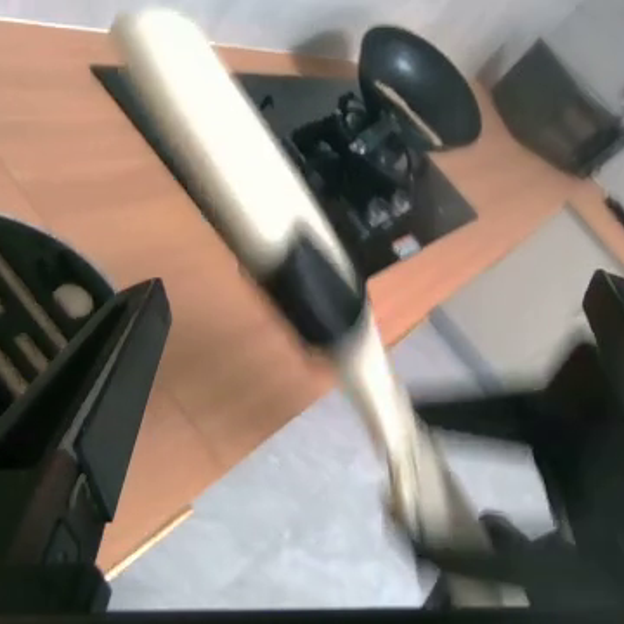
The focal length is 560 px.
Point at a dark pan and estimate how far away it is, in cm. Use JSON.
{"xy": [418, 87], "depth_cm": 109.9}
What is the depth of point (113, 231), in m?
0.599
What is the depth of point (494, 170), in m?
1.337
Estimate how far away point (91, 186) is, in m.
0.615
